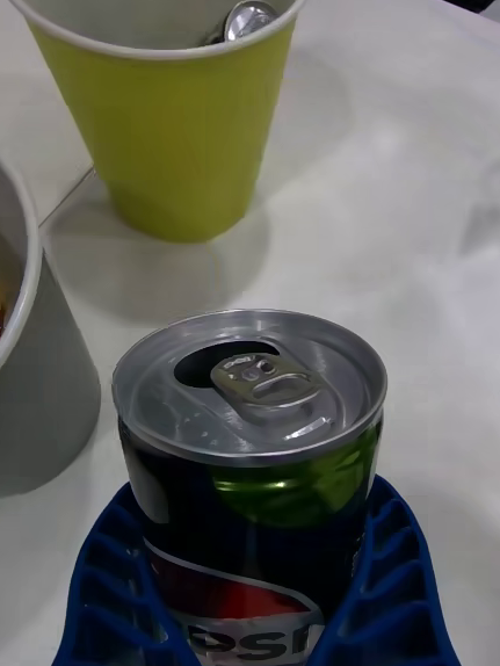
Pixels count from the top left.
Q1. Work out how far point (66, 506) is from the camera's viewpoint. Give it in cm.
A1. 37.2 cm from the camera.

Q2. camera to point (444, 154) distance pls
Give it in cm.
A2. Maybe 54.7 cm.

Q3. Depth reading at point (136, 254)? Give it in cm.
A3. Depth: 46.8 cm.

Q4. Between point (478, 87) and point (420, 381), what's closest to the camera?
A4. Point (420, 381) is in front.

